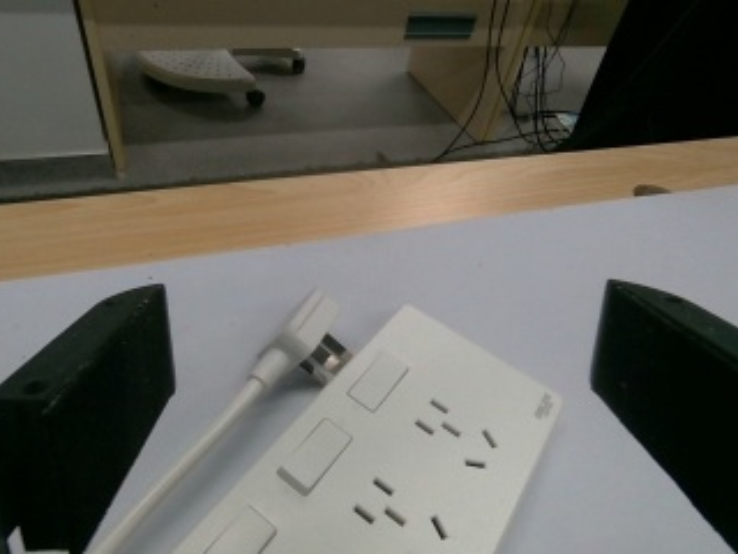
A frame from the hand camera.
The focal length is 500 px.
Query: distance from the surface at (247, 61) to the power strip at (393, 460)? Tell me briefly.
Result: Around 2044mm, point to point.
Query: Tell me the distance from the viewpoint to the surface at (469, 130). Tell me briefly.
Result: About 1762mm.
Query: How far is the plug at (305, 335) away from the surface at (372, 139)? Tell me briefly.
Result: Close to 1530mm.
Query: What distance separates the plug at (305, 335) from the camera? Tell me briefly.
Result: It's about 216mm away.
